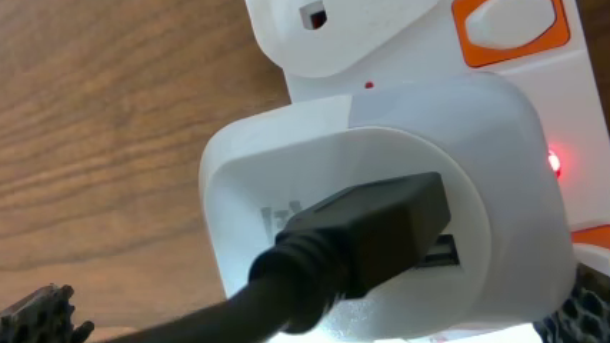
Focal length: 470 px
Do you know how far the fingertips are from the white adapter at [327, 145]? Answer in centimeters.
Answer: 4.0
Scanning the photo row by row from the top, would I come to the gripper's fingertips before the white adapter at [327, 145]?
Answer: no
